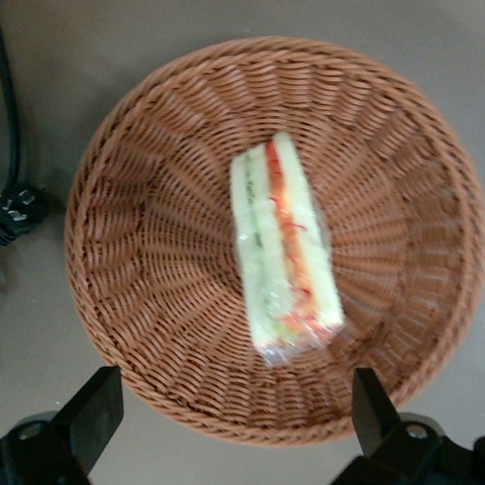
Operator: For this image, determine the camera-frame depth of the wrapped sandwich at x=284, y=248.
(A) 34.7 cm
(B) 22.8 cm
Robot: (B) 22.8 cm
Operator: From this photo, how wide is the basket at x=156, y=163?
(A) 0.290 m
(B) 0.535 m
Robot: (A) 0.290 m
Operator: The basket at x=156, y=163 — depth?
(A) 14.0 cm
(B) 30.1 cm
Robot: (B) 30.1 cm
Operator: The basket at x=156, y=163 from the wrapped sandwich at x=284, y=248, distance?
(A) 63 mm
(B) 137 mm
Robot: (B) 137 mm
